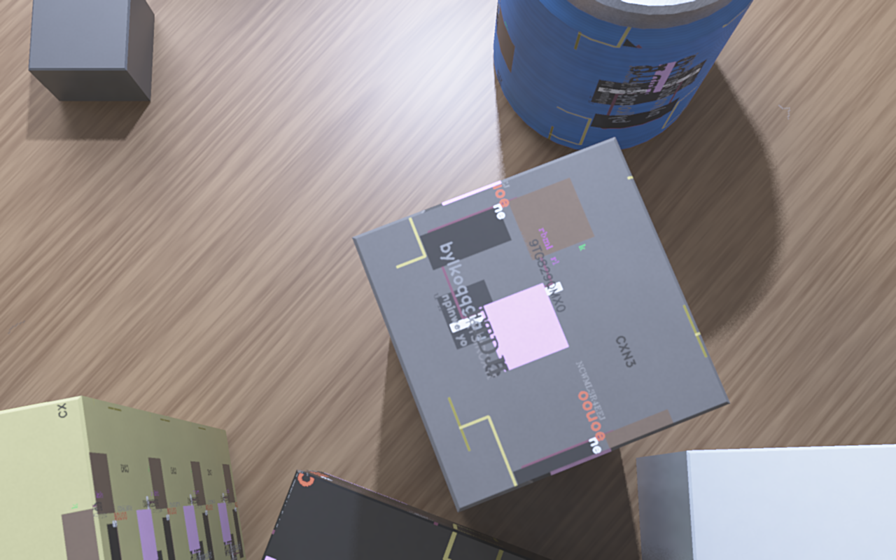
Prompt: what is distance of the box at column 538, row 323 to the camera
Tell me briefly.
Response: About 277 mm from the camera.

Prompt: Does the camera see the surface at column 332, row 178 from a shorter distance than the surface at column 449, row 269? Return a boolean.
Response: False

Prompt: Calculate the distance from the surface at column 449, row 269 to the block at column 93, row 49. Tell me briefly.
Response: Best guess: 232 mm.

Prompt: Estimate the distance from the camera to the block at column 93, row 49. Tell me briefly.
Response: Depth: 447 mm.

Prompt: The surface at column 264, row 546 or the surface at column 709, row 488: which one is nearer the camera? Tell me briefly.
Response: Closer: the surface at column 709, row 488

